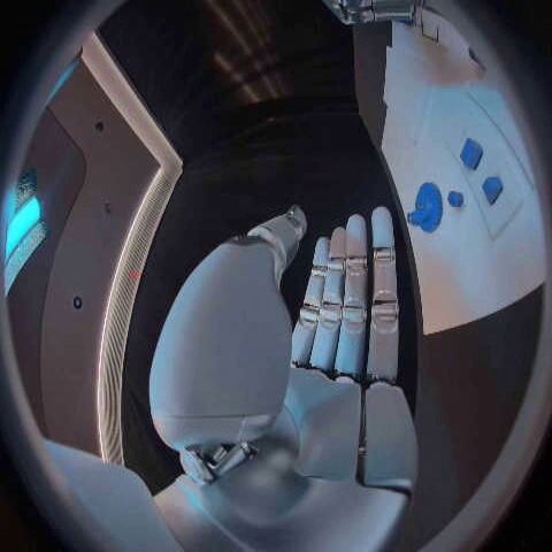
Taking 1000 millimeters as the threshold, is the spot at pixel (x=176, y=161) beyond it from the camera?
A) No
B) Yes

B) Yes

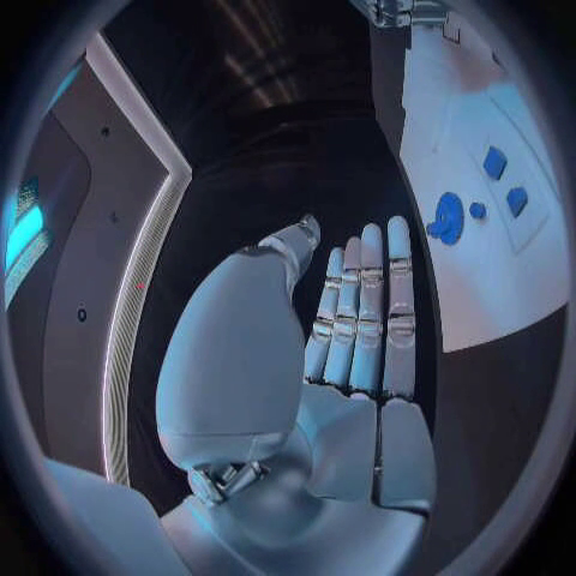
Taking 2000 millimeters as the threshold, is the spot at pixel (x=177, y=131) beyond it from the camera?
A) Yes
B) No

B) No

